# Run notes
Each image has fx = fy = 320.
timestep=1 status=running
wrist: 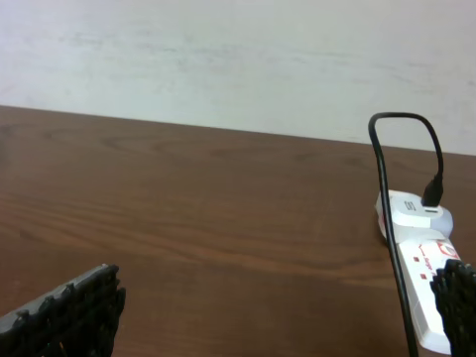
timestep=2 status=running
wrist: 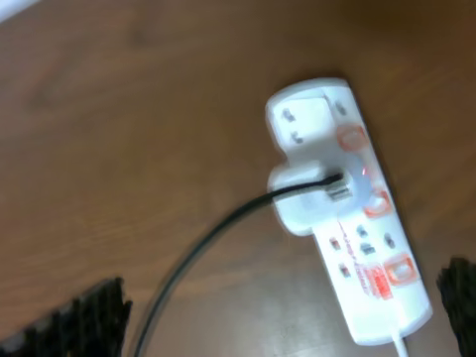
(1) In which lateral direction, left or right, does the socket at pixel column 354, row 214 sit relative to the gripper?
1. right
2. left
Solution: 1.
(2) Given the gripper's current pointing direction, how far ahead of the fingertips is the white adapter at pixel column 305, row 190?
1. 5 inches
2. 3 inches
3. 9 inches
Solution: 1.
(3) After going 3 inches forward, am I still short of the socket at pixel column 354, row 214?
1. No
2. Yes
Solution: 2.
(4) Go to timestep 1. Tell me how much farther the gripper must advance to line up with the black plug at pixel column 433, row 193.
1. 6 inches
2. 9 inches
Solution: 2.
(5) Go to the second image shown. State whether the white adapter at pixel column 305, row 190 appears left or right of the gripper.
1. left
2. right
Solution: 2.
